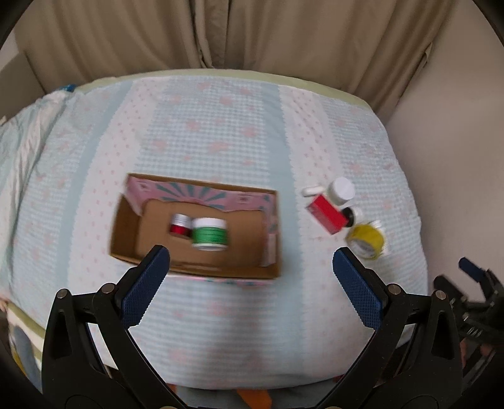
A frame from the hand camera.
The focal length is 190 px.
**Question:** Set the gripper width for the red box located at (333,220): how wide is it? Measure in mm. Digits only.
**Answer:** 51

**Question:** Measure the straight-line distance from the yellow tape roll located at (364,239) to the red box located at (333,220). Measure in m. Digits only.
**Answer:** 0.088

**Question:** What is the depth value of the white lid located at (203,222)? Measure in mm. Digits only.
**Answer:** 353

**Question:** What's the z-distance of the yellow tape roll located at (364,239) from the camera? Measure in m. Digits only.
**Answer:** 0.372

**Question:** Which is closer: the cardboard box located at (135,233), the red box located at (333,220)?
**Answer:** cardboard box

